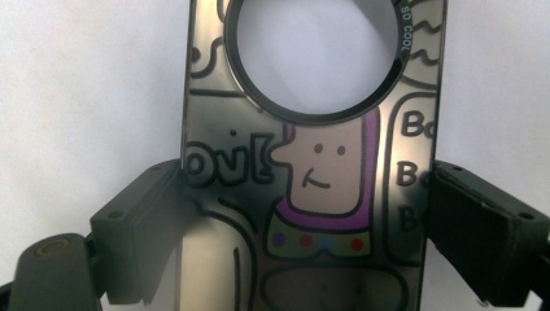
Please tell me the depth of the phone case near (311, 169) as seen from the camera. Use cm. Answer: 7.5 centimeters
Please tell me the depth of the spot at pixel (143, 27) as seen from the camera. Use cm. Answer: 9.7 centimeters
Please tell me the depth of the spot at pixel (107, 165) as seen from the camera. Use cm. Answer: 10.0 centimeters
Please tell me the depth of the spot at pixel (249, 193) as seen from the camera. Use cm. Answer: 7.6 centimeters
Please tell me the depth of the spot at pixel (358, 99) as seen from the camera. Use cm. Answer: 9.5 centimeters
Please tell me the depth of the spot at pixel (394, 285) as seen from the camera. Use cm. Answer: 7.8 centimeters
